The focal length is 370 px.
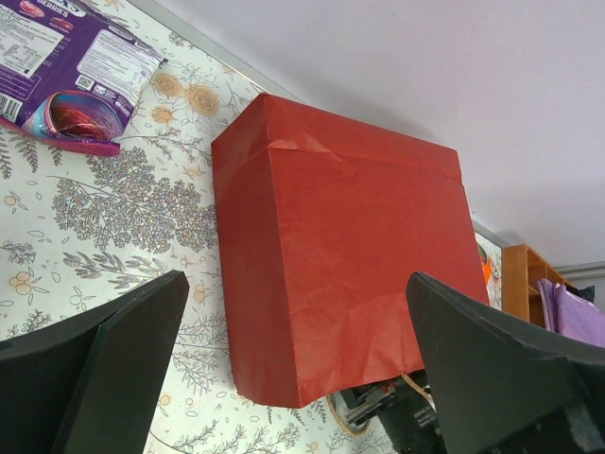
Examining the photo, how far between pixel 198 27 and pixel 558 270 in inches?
37.34

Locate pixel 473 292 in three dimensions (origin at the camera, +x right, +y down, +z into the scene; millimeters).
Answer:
(202, 72, 438)

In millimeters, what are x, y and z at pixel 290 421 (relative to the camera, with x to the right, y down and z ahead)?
(-15, 202, 391)

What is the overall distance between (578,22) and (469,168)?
26.6 centimetres

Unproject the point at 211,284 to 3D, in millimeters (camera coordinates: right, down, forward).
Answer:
(-96, 53, 375)

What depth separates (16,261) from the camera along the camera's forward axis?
0.285m

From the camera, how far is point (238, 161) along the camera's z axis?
35.0cm

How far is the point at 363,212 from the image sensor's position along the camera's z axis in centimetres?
35.2

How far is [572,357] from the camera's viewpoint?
0.065m

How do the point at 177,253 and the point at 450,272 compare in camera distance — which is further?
the point at 450,272

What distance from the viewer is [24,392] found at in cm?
6.3

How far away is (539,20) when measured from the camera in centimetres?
36.9

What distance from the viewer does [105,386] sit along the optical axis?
88 mm

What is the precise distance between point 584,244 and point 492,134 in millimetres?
446

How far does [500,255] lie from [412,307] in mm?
720

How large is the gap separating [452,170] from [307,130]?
0.797 ft

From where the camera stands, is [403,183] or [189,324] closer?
[189,324]

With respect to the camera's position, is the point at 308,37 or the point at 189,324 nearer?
the point at 189,324

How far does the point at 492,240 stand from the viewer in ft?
2.504

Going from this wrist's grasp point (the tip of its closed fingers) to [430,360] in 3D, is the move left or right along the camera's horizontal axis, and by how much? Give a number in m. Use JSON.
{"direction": "right", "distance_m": 0.047}

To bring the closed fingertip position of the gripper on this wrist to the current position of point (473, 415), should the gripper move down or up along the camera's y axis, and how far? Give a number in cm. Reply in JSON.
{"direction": "down", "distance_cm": 2.9}

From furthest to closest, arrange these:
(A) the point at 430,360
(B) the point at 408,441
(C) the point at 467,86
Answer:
(C) the point at 467,86 → (B) the point at 408,441 → (A) the point at 430,360

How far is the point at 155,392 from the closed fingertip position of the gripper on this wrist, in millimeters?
64

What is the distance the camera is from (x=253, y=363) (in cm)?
32.6

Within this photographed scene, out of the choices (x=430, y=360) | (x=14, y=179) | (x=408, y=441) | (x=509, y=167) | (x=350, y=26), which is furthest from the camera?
(x=509, y=167)

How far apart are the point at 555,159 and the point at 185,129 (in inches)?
20.94

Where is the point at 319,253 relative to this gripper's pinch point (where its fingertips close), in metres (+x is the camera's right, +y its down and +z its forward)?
(0.017, -0.001, 0.165)
